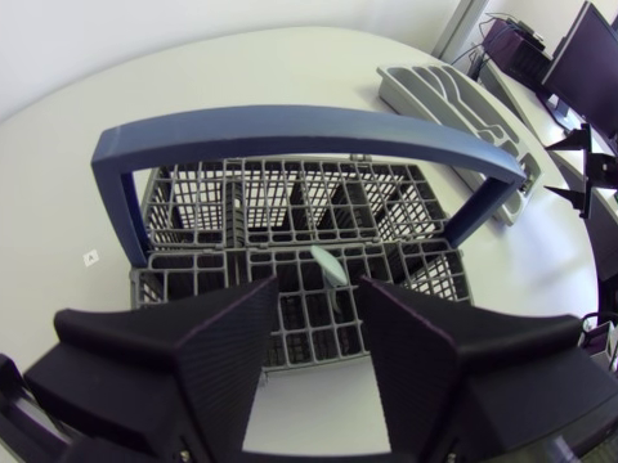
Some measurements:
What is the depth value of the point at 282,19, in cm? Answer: 57.7cm
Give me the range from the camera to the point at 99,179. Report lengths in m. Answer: 0.084m
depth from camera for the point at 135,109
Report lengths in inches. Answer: 13.9in
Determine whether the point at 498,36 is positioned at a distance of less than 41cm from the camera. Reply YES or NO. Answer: NO
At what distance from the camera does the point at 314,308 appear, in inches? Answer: 6.7in
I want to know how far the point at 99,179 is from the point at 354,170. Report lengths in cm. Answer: 17.9cm
